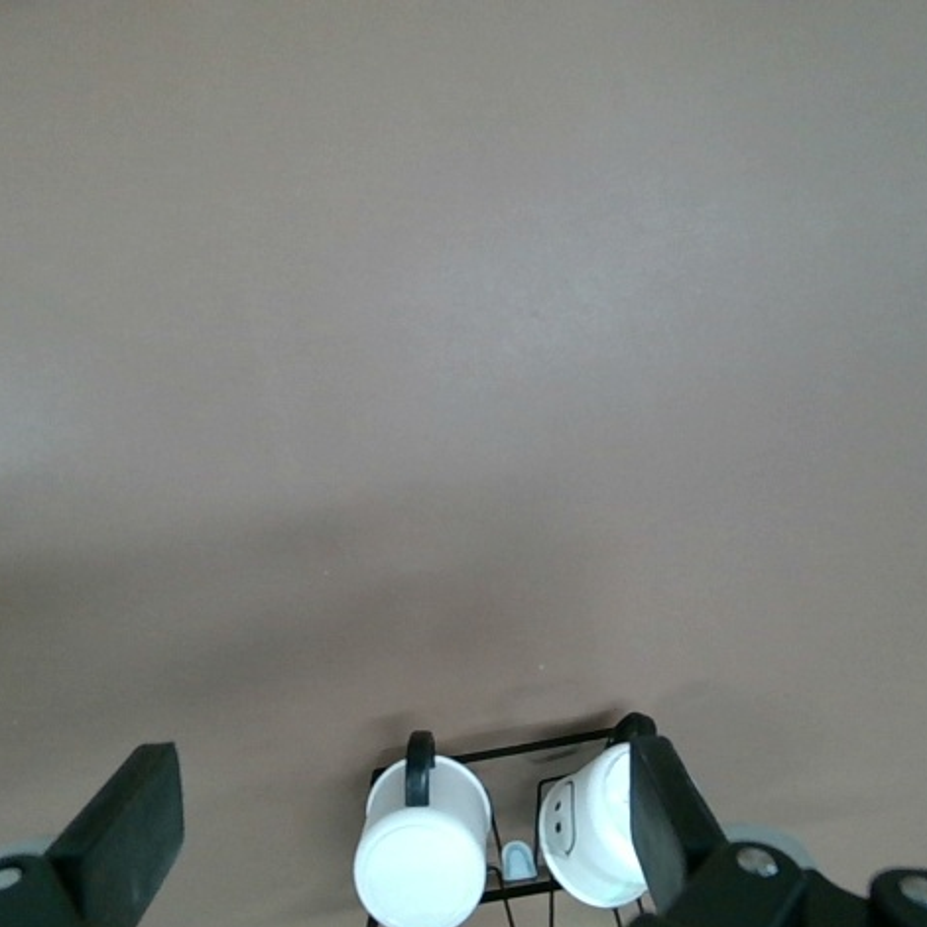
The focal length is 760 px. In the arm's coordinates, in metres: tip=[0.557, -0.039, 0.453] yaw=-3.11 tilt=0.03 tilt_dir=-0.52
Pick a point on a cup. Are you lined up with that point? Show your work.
Cup: at (420, 870)
Going straight down, the gripper lands at: (455, 494)
Offset right in the picture: about -0.023 m
Offset up in the picture: about -0.235 m
Picture right, in the arm's axes = (cos(yaw), sin(yaw)) = (cos(-3.11), sin(-3.11)) = (-1.000, -0.032)
Picture up, in the arm's axes = (-sin(yaw), cos(yaw)) = (0.032, -1.000)
Move = offset right * picture right + offset up * picture up = -0.023 * (-1.000, -0.032) + (-0.235) * (0.032, -1.000) = (0.015, 0.236) m
New position = tip + move = (0.557, -0.039) + (0.015, 0.236) = (0.572, 0.197) m
Distance to move = sqrt(0.015^2 + 0.236^2) = 0.236 m
Lined up (within 0.02 m)? 0.236 >= 0.02, so no
